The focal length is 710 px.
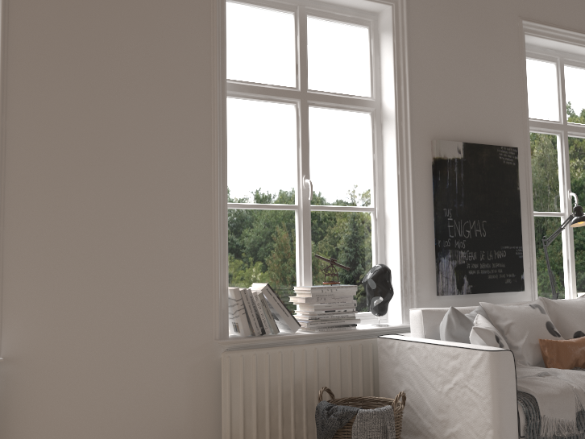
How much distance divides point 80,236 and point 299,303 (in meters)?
1.19

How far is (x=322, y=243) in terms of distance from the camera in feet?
13.1

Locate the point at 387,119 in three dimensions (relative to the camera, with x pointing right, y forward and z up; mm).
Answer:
(556, 4160, 587)

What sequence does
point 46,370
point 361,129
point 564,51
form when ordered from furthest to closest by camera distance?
point 564,51, point 361,129, point 46,370

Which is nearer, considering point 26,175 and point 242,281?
point 26,175

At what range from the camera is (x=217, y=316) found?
135 inches

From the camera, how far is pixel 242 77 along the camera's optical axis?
383cm

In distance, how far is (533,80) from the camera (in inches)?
194

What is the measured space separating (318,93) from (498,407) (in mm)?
1967

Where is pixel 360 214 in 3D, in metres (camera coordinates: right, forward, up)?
(0.40, 4.14, 0.03)

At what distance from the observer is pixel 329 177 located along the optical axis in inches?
160

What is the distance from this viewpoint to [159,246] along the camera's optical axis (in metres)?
3.33

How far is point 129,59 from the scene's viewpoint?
10.9 ft

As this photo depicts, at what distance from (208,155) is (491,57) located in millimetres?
2071

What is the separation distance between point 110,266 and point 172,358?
514mm

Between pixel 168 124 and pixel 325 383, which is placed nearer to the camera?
pixel 168 124

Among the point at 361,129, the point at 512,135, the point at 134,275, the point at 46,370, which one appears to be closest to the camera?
the point at 46,370

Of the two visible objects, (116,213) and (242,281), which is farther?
(242,281)

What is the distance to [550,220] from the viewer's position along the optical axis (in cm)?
492

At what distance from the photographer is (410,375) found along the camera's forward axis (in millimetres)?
3447

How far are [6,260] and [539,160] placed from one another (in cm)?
351

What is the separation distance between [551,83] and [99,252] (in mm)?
3457

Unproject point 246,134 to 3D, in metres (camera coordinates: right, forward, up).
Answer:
(-0.24, 3.82, 0.45)
